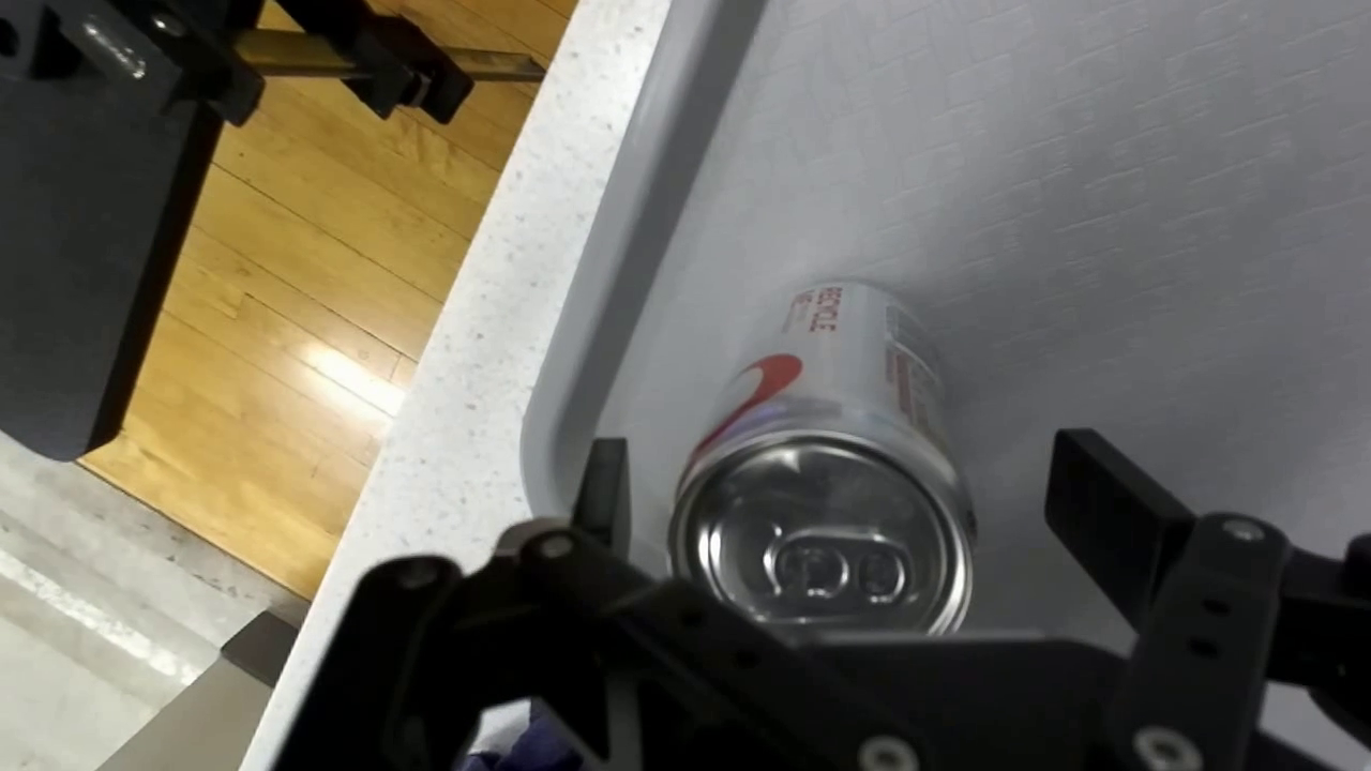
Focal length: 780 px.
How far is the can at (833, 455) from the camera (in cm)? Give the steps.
Real span ≈ 4.6 cm
Edge pixels: (693, 452), (951, 459)
Apparent span = √((951 − 693)² + (459 − 452)²) = 258 px
Distance = focal length × real span / apparent span = 780 × 4.6 / 258 = 13.9 cm
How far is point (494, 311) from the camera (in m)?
0.256
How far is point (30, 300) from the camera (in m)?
0.291
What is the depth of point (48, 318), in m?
0.293
